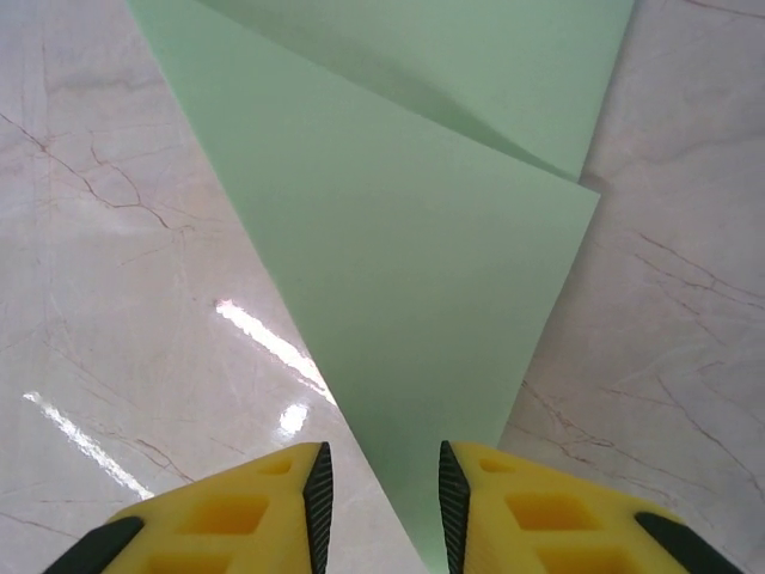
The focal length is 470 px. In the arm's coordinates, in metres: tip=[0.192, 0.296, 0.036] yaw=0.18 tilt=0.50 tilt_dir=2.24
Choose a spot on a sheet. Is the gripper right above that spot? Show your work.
Sheet: at (407, 264)
Spot straight below the gripper: (409, 426)
Offset right in the picture ≈ 0.000 m
Offset up in the picture ≈ 0.041 m
Picture right, in the arm's axes = (cos(yaw), sin(yaw)) = (cos(0.18), sin(0.18)) = (0.984, 0.179)
Picture up, in the arm's axes = (-sin(yaw), cos(yaw)) = (-0.179, 0.984)
Move = offset right × picture right + offset up × picture up = 0.000 × (0.984, 0.179) + 0.041 × (-0.179, 0.984) = (-0.007, 0.040) m
New position = tip + move = (0.192, 0.296) + (-0.007, 0.040) = (0.185, 0.336) m
Distance to move = √((-0.007)² + 0.040²) = 0.041 m
Lined up (within 0.02 m)? 0.041 ≥ 0.02, so no
